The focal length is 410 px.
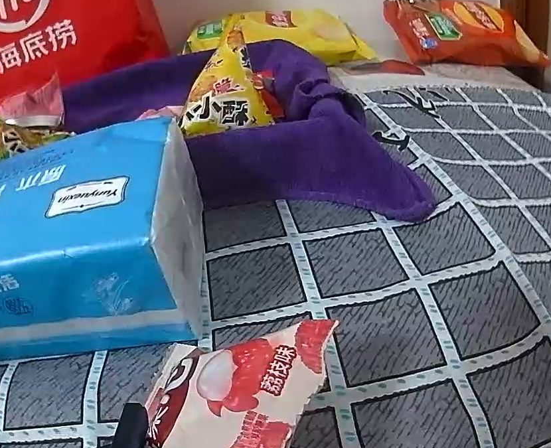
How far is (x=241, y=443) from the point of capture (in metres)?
0.078

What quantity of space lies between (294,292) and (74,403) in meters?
0.093

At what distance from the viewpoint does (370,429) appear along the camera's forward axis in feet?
0.361

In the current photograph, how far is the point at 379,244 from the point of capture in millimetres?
174

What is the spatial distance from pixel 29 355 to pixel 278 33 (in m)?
0.356

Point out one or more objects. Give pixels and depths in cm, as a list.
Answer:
- purple cloth bin (293, 151): 19.1 cm
- red paper bag (26, 0): 29.6 cm
- checked bedspread (486, 389): 11.5 cm
- orange packet (459, 30): 39.0 cm
- blue tissue pack (34, 252): 10.7 cm
- yellow chip bag (293, 30): 38.0 cm

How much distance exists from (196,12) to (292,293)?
0.406m

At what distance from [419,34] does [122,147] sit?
0.375 metres

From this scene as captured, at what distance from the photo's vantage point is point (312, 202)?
0.201 meters

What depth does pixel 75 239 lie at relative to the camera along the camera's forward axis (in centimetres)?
10.8

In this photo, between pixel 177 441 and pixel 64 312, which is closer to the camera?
pixel 177 441

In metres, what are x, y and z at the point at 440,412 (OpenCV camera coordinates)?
(0.054, 0.055, 0.112)

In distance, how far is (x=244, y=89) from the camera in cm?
20.5

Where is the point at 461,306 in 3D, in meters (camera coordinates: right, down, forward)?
(0.071, 0.027, 0.142)

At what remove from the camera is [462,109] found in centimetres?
27.5

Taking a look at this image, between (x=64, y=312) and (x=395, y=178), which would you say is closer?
(x=64, y=312)

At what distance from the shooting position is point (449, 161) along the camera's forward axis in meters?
0.218

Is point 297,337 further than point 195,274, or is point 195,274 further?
point 195,274
